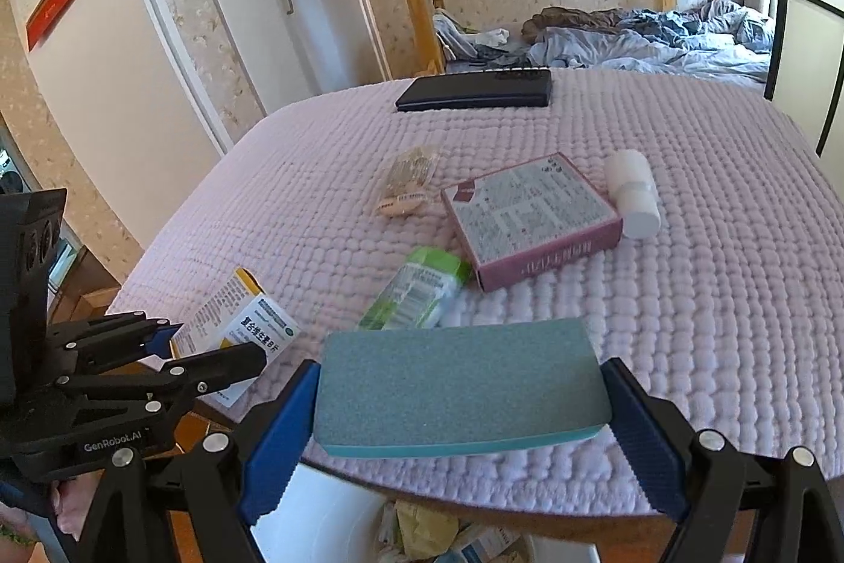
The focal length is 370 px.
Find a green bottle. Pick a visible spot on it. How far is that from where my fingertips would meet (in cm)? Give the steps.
Where the fingertips would meet: at (469, 373), depth ≈ 12.9 cm
Green bottle: at (416, 291), depth ≈ 19.8 cm
Ahead = object depth − fingertip depth = 19.8 − 12.9 = 6.9 cm
Right of the fingertips ≈ -2.7 cm
Down from the fingertips ≈ -2.5 cm
Total distance = √(ahead² + right² + down²) = √(6.9² + (-2.7)² + (-2.5)²) = 7.8 cm
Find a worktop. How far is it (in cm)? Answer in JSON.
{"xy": [694, 297], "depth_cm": 18.2}
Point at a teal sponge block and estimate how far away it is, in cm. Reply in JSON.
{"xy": [458, 381], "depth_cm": 10.7}
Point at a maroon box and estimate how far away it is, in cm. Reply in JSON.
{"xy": [531, 218], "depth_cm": 21.0}
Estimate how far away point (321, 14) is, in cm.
135.8
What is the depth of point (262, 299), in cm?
15.5
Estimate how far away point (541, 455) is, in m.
0.15
